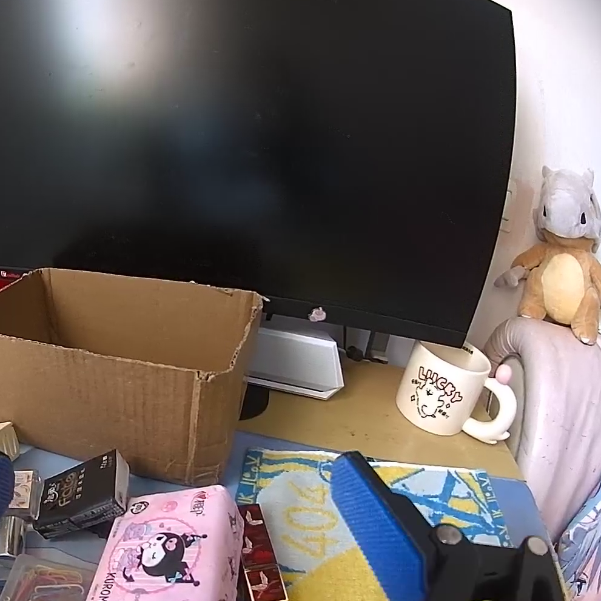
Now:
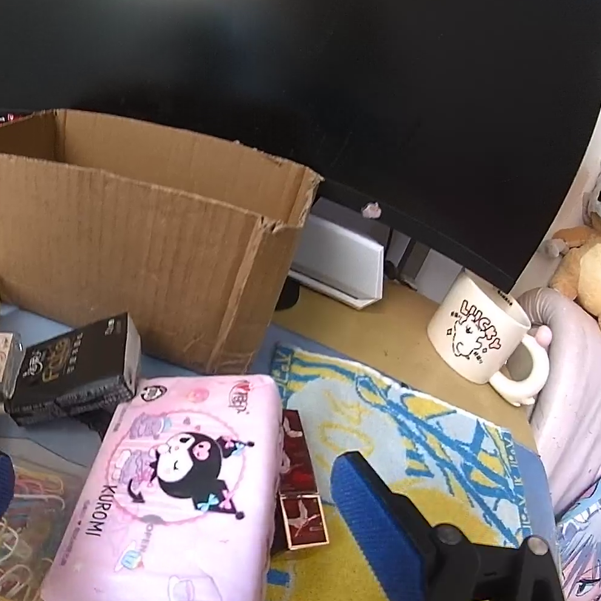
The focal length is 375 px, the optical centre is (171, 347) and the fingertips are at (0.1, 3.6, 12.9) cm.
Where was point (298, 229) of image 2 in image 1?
[229, 372]
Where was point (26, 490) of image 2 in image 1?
[55, 582]
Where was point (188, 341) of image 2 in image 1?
[167, 463]
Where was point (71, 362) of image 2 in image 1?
[78, 490]
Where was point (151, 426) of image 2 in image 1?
[137, 531]
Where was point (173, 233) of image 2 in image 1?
[138, 390]
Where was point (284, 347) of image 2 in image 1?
[253, 451]
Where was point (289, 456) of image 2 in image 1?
[251, 540]
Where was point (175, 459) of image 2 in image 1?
[153, 551]
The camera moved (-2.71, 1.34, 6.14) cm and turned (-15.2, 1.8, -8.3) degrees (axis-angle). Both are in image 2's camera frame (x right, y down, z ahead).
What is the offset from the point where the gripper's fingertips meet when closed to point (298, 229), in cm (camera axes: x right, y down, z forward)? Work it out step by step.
In image 1: (229, 372)
Lens distortion: too large to triangulate
Estimated depth ≈ 14.9 cm
Right of the camera ≈ 5.4 cm
Down from the camera ≈ -5.0 cm
From the fingertips = (right, down, depth) - fingertips = (5.4, -5.0, 14.9) - (0.1, 3.6, 12.9) = (5.3, -8.6, 2.0) cm
Between the fingers? no
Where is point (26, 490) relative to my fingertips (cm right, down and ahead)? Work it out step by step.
In image 1: (55, 582)
Lens distortion: too large to triangulate
Estimated depth ≈ 13.5 cm
Right of the camera ≈ -5.8 cm
Down from the camera ≈ 5.8 cm
From the fingertips = (right, down, depth) - fingertips = (-5.8, 5.8, 13.5) - (0.1, 3.6, 12.9) = (-5.9, 2.2, 0.6) cm
Between the fingers? no
